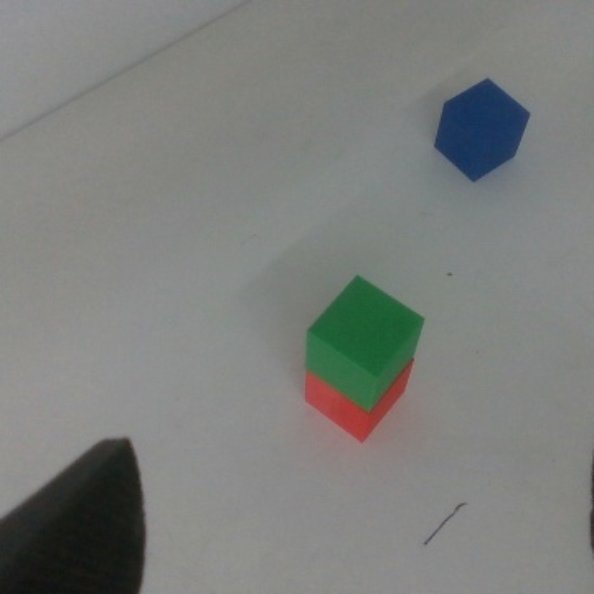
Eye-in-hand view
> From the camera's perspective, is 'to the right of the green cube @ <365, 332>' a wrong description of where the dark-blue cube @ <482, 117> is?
No.
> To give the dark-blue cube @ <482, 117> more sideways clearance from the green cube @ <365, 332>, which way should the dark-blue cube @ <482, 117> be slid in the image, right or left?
Right.
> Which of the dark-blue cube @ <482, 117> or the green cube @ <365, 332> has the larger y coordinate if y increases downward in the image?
The green cube.
